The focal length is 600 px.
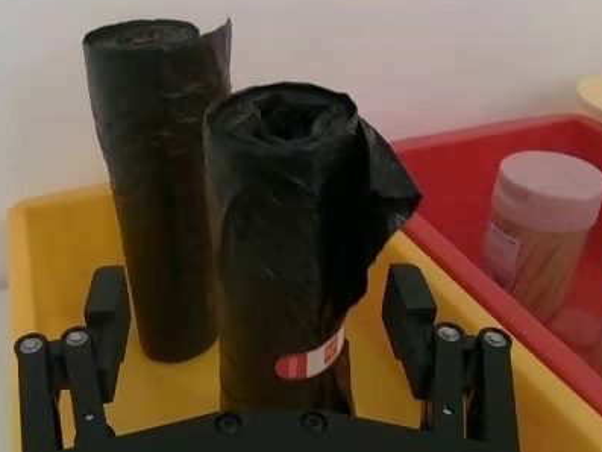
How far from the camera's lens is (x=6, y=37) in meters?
0.289

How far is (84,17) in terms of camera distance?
0.299 meters

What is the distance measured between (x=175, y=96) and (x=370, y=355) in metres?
0.172

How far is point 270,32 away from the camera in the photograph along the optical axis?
1.160 ft

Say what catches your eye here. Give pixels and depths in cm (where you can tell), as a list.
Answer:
- red-and-white label band (311, 360)
- garbage bag (275, 217): 15.3 cm

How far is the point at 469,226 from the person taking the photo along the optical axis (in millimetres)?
418

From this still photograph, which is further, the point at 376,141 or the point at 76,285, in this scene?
the point at 76,285

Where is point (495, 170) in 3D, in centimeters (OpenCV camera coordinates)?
(12.9, -3.7, 41.6)

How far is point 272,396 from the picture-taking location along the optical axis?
18.8cm

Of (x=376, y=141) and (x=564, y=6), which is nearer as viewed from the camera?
(x=376, y=141)

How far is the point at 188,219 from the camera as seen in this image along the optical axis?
264mm

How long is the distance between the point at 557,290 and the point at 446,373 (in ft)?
0.723

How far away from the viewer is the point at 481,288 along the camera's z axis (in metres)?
0.261

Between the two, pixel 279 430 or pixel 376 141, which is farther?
pixel 376 141

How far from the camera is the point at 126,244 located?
0.276 meters

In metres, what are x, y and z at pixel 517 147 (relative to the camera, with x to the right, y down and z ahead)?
(0.145, -0.052, 0.419)

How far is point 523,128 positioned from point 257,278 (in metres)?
0.310

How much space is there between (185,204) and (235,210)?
11.0cm
